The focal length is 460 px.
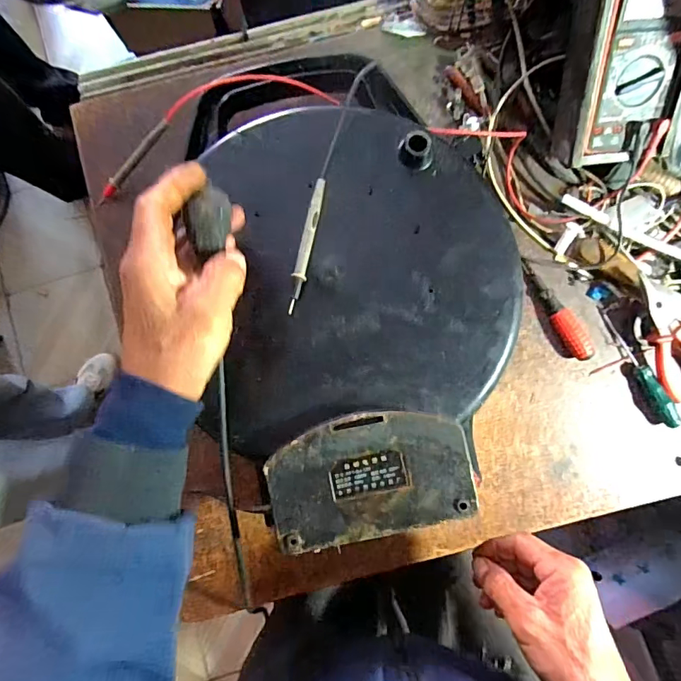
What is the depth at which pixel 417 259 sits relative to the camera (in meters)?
0.406

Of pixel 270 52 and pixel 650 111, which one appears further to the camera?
pixel 270 52

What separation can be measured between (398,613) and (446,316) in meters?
0.380

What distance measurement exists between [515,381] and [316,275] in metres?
0.257

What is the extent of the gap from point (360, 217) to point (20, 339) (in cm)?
142.0

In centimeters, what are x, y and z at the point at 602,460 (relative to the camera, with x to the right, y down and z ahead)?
(28.4, 13.0, 49.8)

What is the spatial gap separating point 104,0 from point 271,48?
70.3 cm

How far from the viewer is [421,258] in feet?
1.330

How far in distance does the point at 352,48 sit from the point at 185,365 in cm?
46.8

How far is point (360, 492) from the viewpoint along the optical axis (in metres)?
0.372

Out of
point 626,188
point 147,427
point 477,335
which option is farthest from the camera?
point 626,188

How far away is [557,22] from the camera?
1.666ft

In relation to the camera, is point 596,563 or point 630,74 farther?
point 596,563

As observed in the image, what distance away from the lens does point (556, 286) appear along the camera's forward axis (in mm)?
512

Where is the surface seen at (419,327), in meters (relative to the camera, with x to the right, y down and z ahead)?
(0.068, -0.011, 0.395)

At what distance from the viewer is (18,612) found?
0.784ft

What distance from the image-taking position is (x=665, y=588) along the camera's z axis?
1.078 metres

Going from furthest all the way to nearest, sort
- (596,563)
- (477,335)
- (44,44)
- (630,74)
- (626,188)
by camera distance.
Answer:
(44,44) → (596,563) → (626,188) → (630,74) → (477,335)

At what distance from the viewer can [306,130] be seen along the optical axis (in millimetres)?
426

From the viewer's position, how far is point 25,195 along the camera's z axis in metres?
1.392

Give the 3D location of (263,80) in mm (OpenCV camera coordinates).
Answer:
(-80, -271, 481)

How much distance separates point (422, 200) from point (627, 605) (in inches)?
46.03

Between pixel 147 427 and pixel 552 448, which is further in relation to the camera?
pixel 552 448
